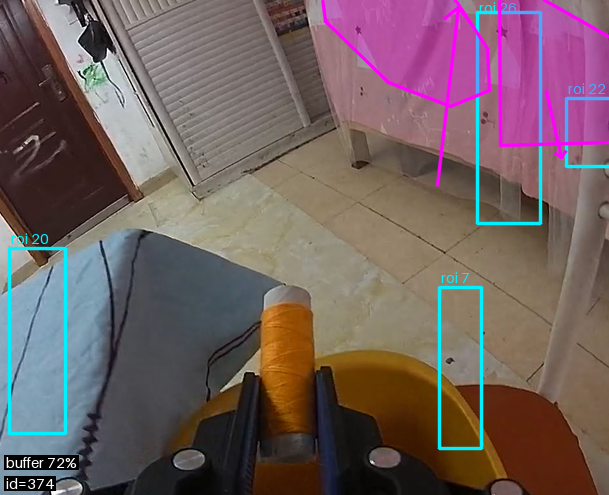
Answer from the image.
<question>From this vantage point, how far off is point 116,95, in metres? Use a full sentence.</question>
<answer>The estimated depth of point 116,95 from the camera is 2.23 m.</answer>
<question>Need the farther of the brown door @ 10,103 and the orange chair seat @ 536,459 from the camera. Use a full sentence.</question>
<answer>Out of the brown door @ 10,103 and the orange chair seat @ 536,459, the one further from the camera is the brown door.</answer>
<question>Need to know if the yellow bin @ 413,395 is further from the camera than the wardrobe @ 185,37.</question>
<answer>No</answer>
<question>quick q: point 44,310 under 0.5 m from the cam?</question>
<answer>Yes</answer>
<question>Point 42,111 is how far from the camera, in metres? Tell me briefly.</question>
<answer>Point 42,111 has a depth from the camera of 2.05 m.</answer>
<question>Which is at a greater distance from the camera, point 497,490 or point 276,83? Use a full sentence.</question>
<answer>Comparing point 497,490 with point 276,83, the object at greater depth is point 276,83.</answer>
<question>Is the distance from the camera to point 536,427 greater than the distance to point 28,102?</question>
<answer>No</answer>
